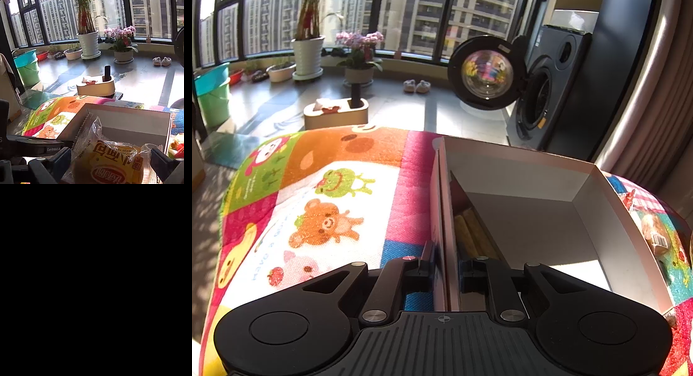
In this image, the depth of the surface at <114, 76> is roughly 6 feet.
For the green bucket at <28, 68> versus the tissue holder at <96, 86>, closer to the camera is the tissue holder.
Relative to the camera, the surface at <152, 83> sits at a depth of 5 feet.
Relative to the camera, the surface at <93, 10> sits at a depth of 8 feet.
